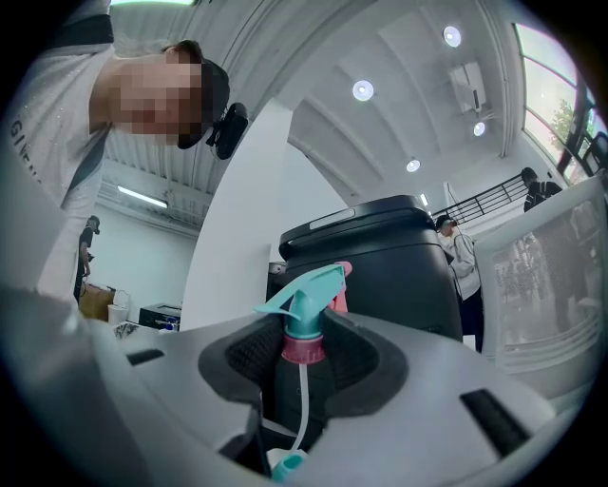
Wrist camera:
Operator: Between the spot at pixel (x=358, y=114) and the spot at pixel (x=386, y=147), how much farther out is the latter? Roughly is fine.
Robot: About 0.8 meters
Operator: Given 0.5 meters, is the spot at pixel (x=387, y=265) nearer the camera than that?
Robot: Yes
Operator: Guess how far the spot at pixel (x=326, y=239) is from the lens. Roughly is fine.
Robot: About 0.4 meters
